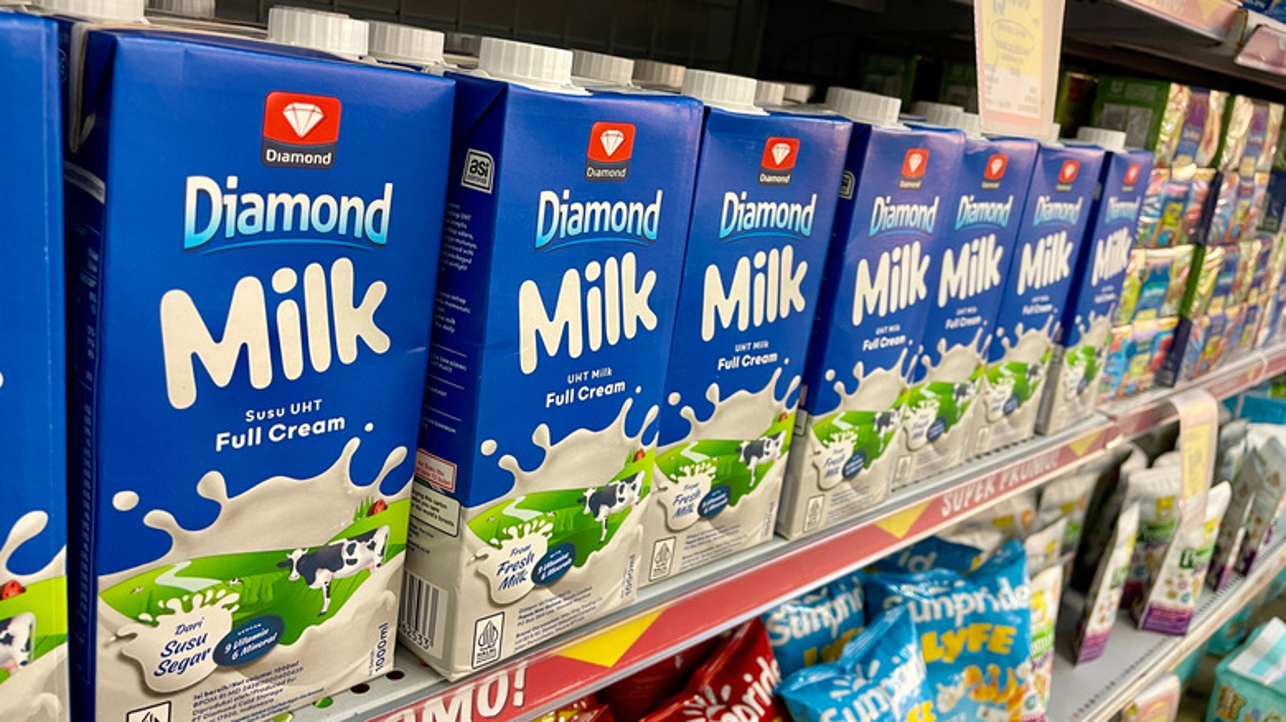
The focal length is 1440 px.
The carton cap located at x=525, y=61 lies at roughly 46 cm from the camera.
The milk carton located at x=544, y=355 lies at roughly 48 cm from the camera.
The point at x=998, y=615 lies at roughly 81 cm from the camera.
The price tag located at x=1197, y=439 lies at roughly 104 cm from the camera.
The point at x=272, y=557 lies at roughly 44 cm from the camera.
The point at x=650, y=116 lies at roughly 48 cm from the camera.
